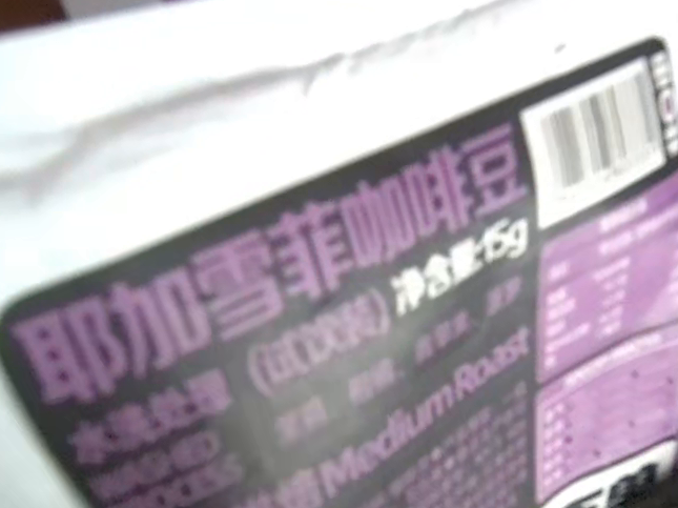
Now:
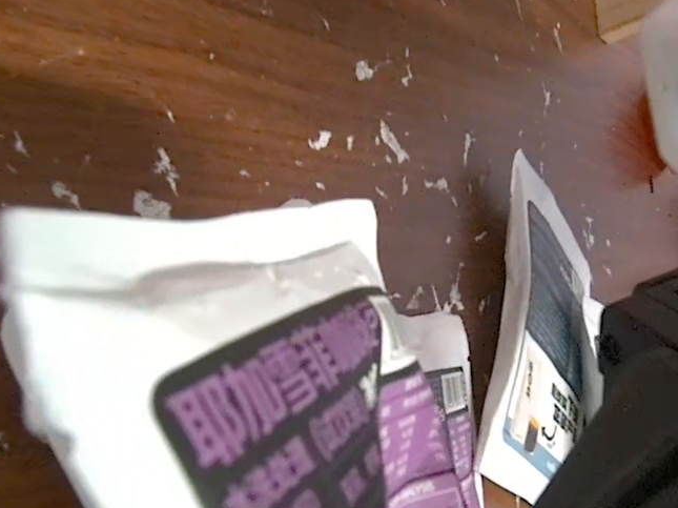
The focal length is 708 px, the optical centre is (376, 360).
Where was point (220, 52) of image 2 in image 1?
out of view
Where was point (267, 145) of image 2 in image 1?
out of view
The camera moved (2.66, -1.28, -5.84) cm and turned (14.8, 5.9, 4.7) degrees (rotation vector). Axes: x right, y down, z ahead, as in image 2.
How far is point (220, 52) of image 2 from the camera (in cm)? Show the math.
In image 1: out of view, so can't triangulate
Estimated depth: about 17.9 cm
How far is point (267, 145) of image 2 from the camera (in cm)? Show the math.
In image 1: out of view, so can't triangulate
Estimated depth: about 18.9 cm
